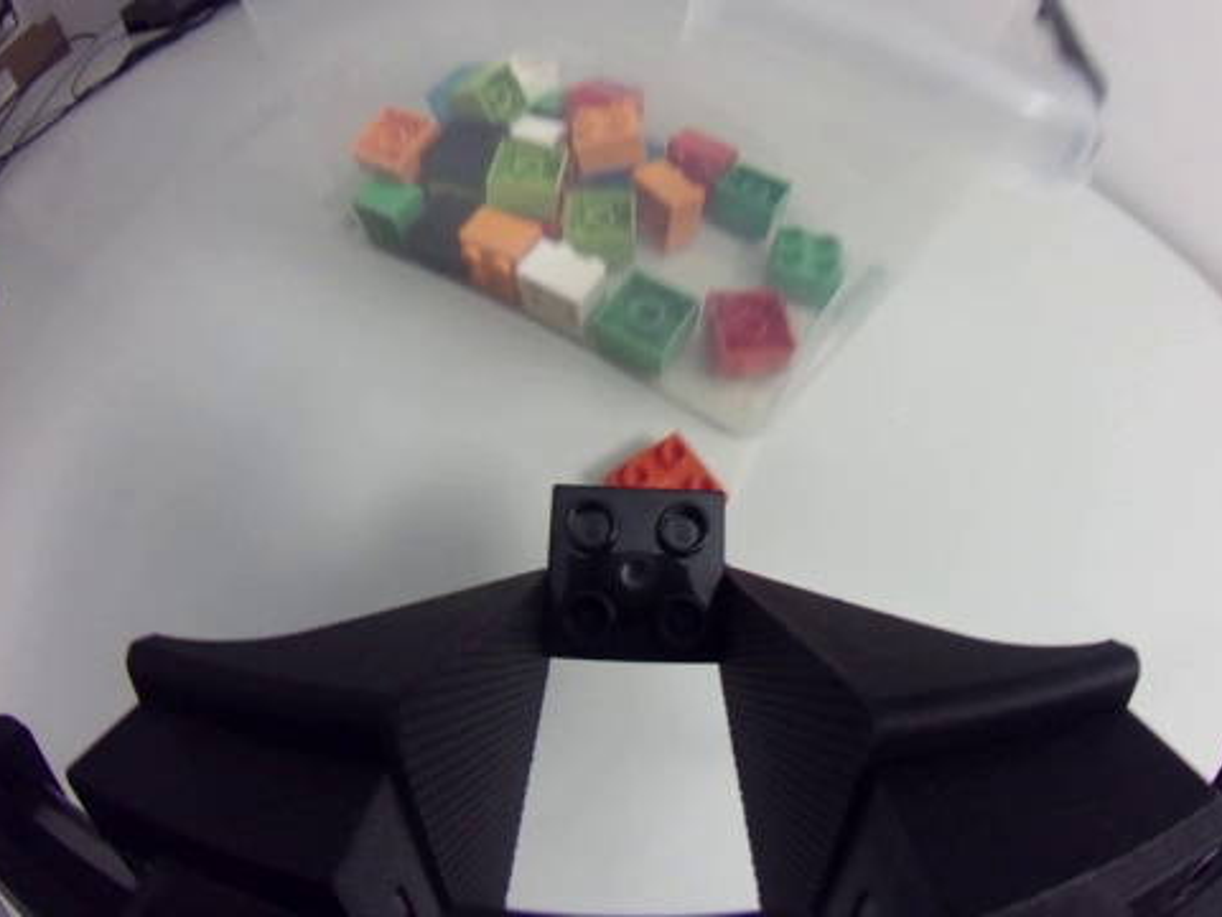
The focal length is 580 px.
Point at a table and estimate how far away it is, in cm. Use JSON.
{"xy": [232, 485], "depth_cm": 20.3}
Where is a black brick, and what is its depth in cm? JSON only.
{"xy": [642, 554], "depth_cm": 9.4}
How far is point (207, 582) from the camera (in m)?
0.183
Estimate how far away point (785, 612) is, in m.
0.070
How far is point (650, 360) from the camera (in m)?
0.221
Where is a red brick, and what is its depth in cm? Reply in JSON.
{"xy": [665, 464], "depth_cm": 20.2}
